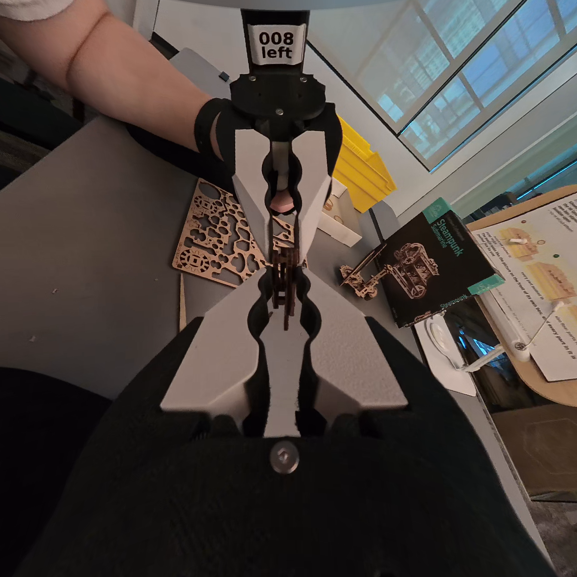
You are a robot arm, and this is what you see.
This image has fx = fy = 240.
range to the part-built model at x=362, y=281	42.6 centimeters.
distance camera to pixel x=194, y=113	27.6 centimeters.
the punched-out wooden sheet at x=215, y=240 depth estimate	29.1 centimeters.
